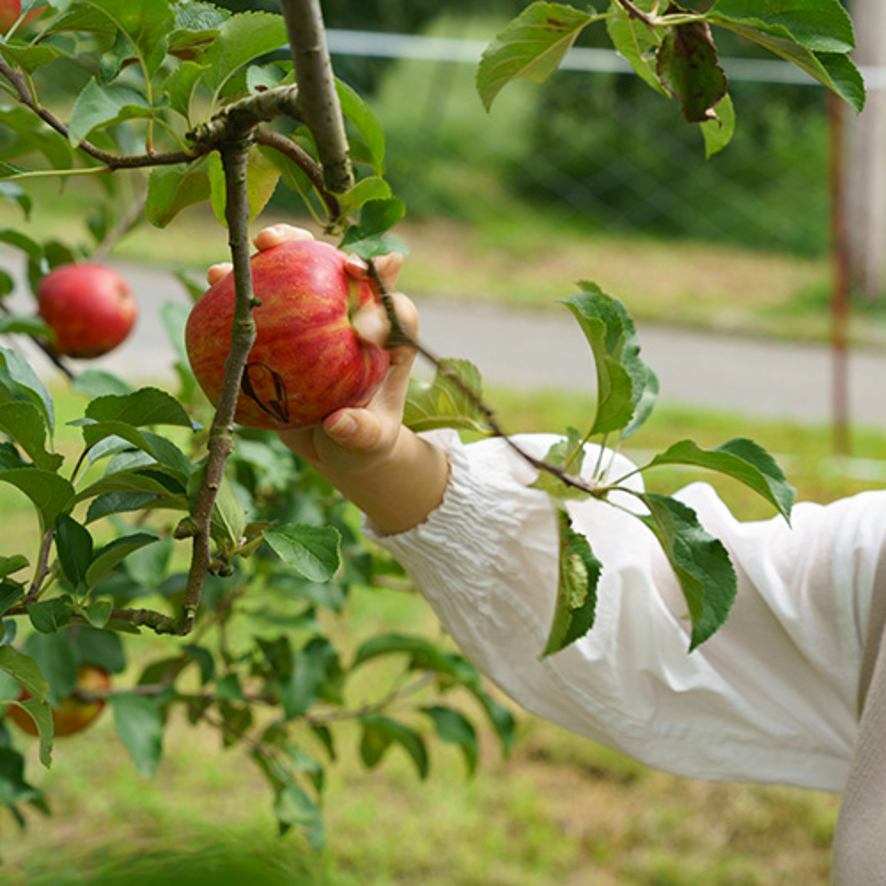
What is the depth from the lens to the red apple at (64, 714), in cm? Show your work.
Edge pixels: (12, 721), (111, 678)
Physical size across the line of sight ≈ 10.9 cm
Size in the image = √((111 − 12)² + (721 − 678)²) = 108 px
Focal length ≈ 1150 px
Distance = focal length × physical size ÷ size in the image = 1150 × 10.9 ÷ 108 = 116.1 cm
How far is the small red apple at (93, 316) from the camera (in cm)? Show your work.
Edge pixels: (37, 309), (138, 309)
Physical size across the line of sight ≈ 10.9 cm
Size in the image = 138 − 37 = 101 px
Distance = focal length × physical size ÷ size in the image = 1150 × 10.9 ÷ 101 = 124.1 cm
